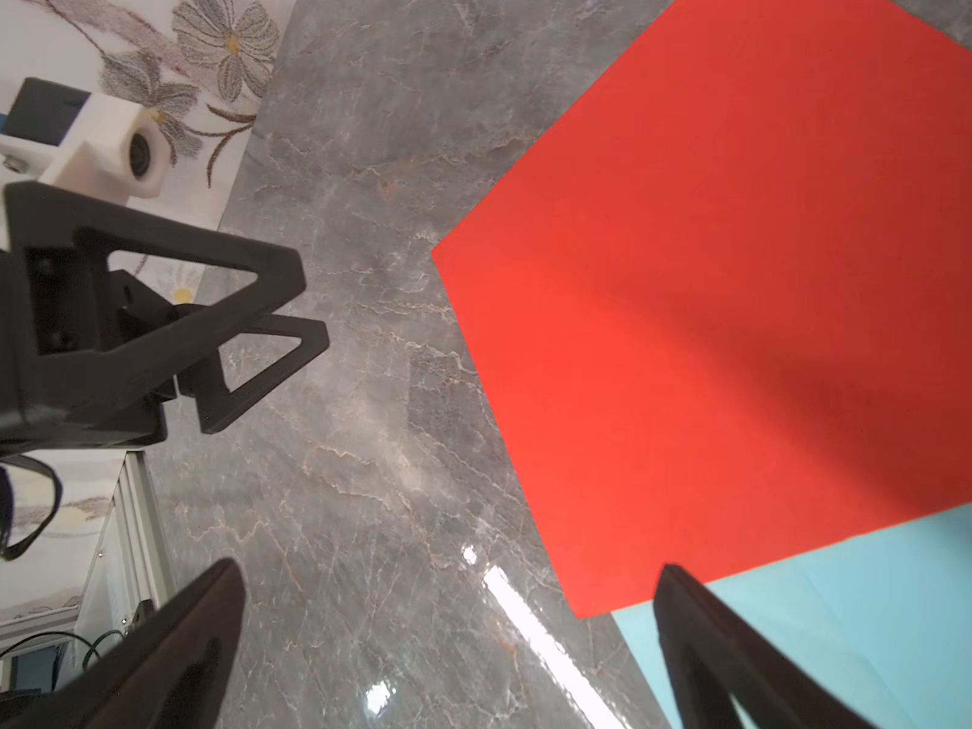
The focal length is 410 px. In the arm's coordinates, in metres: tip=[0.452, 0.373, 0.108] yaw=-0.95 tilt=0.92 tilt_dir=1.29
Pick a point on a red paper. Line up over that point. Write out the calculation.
Red paper: pixel (733, 271)
Going straight down, the gripper lands at: (594, 530)
Gap right in the image ≈ 0.057 m
Gap up in the image ≈ 0.088 m
Image right, in the arm's axes = (cos(yaw), sin(yaw)) = (cos(-0.95), sin(-0.95)) = (0.582, -0.813)
Image up, in the arm's axes = (-sin(yaw), cos(yaw)) = (0.813, 0.582)
Move = gap right · image right + gap up · image up = 0.057 · (0.582, -0.813) + 0.088 · (0.813, 0.582) = (0.105, 0.005) m
New position = tip + move = (0.452, 0.373) + (0.105, 0.005) = (0.557, 0.378) m
Length of the move = √(0.105² + 0.005²) = 0.105 m
Lined up to begin with (within 0.02 m)? 0.105 ≥ 0.02, so no
